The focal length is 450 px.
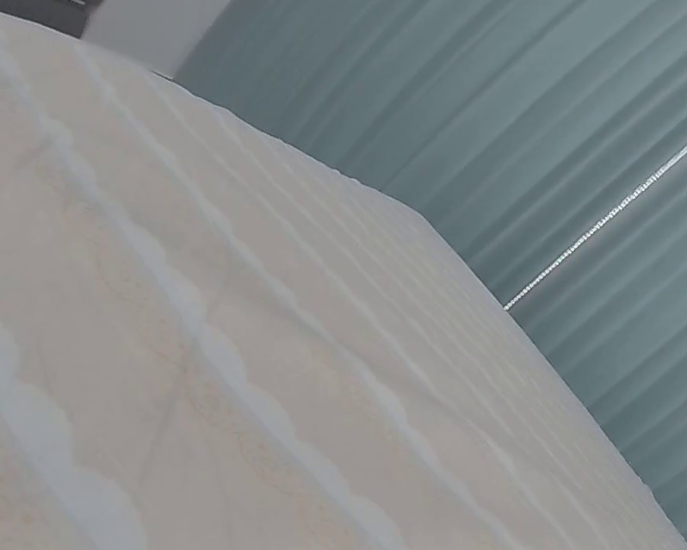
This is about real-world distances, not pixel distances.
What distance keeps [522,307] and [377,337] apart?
1138mm

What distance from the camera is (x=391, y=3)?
1568 millimetres

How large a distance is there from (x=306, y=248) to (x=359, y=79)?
4.771 ft

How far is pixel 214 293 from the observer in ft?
0.671

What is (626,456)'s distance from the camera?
1.142 m

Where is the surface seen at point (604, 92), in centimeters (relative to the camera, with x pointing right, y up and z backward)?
(76.4, 60.9, -124.9)

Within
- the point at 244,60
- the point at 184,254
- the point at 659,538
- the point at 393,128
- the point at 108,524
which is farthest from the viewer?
the point at 244,60

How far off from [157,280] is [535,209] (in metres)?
1.335

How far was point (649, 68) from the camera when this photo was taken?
1186 mm

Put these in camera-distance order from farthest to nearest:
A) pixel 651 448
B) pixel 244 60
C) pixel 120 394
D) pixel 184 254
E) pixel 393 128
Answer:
pixel 244 60 → pixel 393 128 → pixel 651 448 → pixel 184 254 → pixel 120 394

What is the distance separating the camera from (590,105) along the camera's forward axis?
4.165ft

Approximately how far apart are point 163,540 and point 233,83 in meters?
2.042

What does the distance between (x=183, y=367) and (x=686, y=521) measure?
1650mm

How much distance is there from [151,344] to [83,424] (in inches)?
1.78

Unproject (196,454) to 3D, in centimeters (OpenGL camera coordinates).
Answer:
(-4.6, -5.1, -12.6)

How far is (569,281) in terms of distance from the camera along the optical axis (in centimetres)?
125.6

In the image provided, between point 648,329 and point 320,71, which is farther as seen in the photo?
point 320,71

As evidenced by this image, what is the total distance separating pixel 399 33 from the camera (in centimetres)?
155.7

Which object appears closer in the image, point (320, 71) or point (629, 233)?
point (629, 233)

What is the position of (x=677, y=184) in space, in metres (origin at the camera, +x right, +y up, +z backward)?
(0.952, 0.328, -1.130)

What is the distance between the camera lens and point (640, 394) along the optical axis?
1.139 meters

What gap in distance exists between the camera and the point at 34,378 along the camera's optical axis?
0.109 metres

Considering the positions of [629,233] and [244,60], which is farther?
[244,60]
